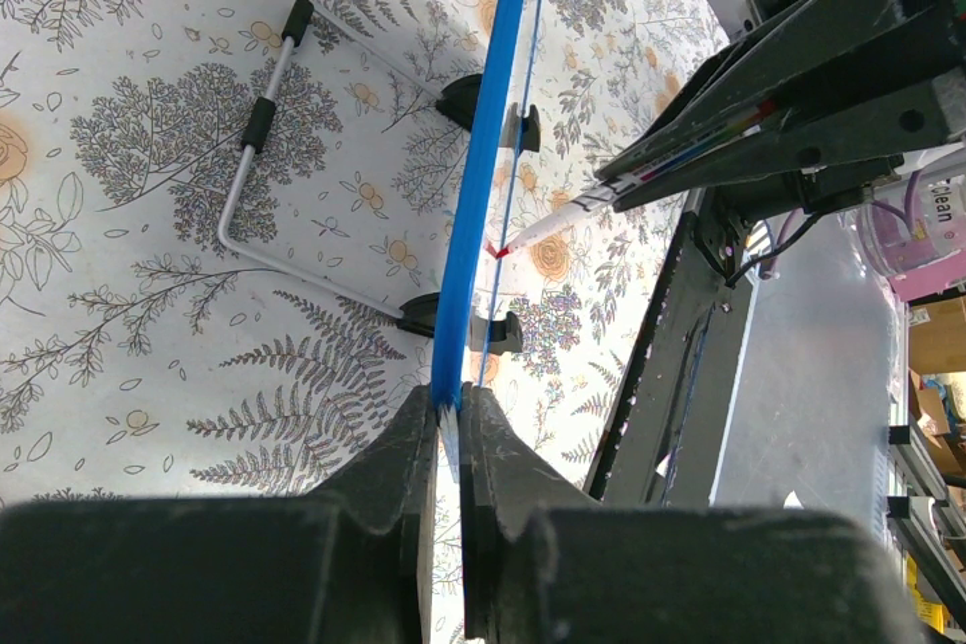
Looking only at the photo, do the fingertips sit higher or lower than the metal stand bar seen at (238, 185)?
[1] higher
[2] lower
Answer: 2
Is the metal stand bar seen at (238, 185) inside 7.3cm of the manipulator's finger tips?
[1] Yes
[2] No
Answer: 2
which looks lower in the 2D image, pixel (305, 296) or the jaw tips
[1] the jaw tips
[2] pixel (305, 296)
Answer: 1
